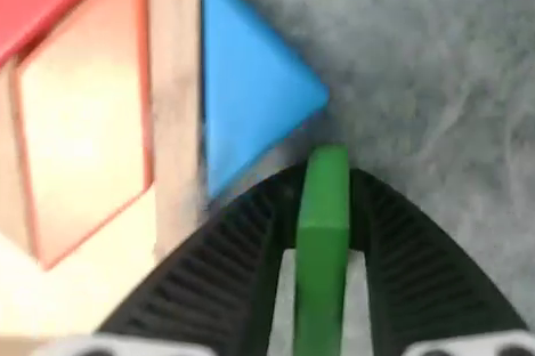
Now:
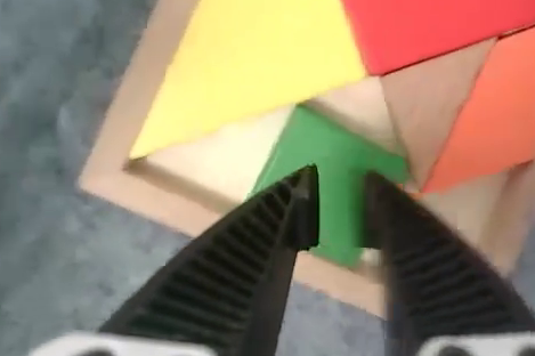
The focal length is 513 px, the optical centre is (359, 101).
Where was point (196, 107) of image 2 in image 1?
out of view
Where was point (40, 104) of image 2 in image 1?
out of view
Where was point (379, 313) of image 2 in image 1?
out of view
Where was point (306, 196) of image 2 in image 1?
on the gripper
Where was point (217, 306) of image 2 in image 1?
on the gripper
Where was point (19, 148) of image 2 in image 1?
out of view
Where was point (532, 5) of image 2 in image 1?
[35, 1]
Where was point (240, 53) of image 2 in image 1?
out of view
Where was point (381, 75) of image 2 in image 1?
out of view
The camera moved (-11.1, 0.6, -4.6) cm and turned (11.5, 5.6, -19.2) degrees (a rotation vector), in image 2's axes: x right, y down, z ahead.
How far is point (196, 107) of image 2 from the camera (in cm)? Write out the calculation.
In image 1: out of view, so can't triangulate
Estimated depth ≈ 13.9 cm
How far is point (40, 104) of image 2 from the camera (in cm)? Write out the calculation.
In image 1: out of view, so can't triangulate
Estimated depth ≈ 14.5 cm
